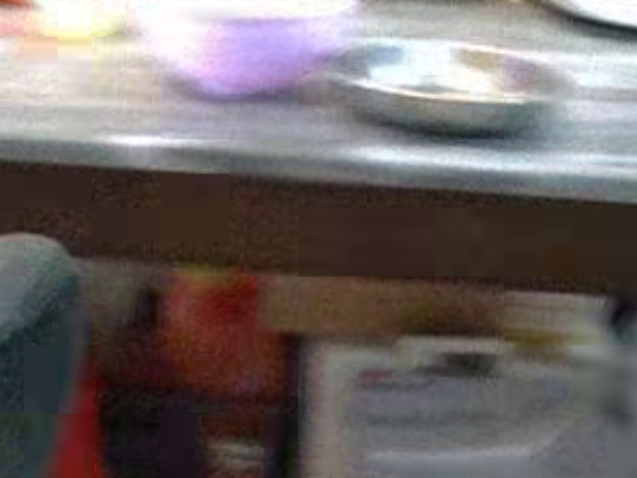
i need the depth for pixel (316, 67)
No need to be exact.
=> Estimated at 23 inches.
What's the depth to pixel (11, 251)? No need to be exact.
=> It's 4 inches away.
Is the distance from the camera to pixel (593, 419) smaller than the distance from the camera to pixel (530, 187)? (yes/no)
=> No.
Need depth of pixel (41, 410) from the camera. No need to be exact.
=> It's 3 inches away.
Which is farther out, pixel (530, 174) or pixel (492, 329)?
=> Pixel (492, 329), I'd say.
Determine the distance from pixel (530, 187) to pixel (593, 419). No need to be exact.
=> Best guess: 24 inches.
